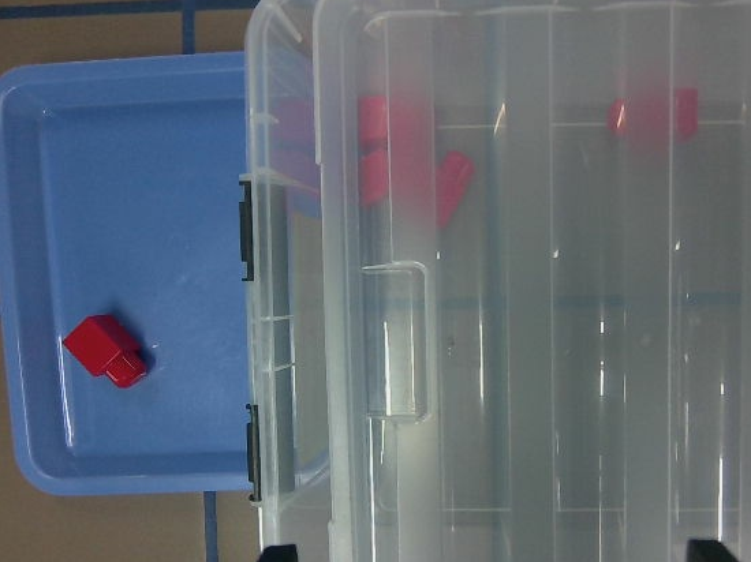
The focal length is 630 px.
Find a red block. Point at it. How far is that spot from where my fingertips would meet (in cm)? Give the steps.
Where the fingertips would meet: at (488, 555), depth ≈ 16.0 cm
Red block: at (105, 348), depth ≈ 47.9 cm
Ahead = object depth - fingertip depth = 47.9 - 16.0 = 31.9 cm
Right of the fingertips ≈ -26.4 cm
Down from the fingertips ≈ -4.2 cm
Total distance = √(ahead² + right² + down²) = √(31.9² + (-26.4)² + (-4.2)²) = 41.6 cm
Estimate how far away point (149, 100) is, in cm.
48.7
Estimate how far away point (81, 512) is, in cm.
52.0
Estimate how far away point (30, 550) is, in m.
0.525
